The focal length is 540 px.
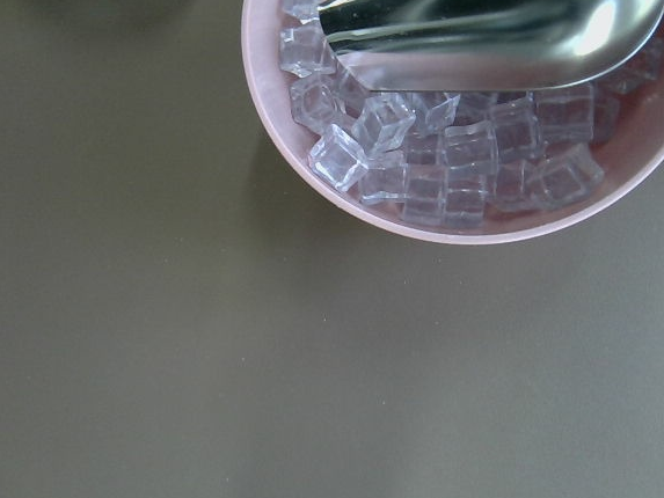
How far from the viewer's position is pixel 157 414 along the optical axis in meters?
0.33

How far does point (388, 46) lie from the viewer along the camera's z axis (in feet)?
0.84

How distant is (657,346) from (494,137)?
0.502 feet

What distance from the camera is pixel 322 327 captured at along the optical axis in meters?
0.32

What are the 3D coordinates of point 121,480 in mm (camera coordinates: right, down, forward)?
(-128, 141, 324)

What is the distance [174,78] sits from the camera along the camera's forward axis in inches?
13.96

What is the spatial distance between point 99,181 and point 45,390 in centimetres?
13.8

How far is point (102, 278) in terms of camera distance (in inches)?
13.47

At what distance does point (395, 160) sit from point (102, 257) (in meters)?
0.20

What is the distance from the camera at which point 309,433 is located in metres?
0.32

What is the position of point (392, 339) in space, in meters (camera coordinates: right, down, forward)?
(0.036, 0.054, 0.317)

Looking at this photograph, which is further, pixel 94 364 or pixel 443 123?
pixel 94 364

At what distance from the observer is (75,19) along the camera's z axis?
1.209 feet

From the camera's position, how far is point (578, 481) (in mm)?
295

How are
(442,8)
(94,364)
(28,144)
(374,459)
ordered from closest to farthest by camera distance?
(442,8) < (374,459) < (94,364) < (28,144)

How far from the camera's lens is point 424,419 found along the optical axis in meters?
0.31

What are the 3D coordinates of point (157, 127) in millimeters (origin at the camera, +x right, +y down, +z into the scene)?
(-114, -79, 351)

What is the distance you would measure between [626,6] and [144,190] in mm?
280

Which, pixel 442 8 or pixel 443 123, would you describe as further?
pixel 443 123

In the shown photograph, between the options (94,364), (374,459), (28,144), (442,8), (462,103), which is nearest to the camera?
(442,8)

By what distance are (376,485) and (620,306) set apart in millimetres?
173

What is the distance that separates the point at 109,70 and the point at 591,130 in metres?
0.30

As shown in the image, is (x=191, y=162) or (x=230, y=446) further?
(x=191, y=162)
